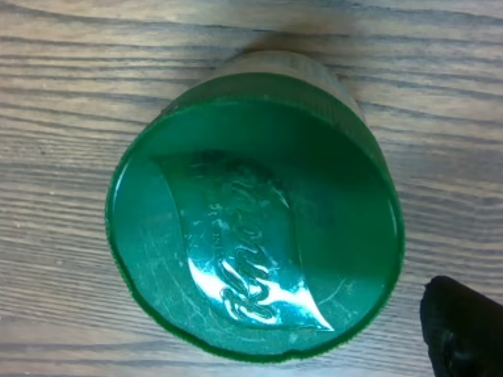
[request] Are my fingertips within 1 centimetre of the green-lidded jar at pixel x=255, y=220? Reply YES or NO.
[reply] NO
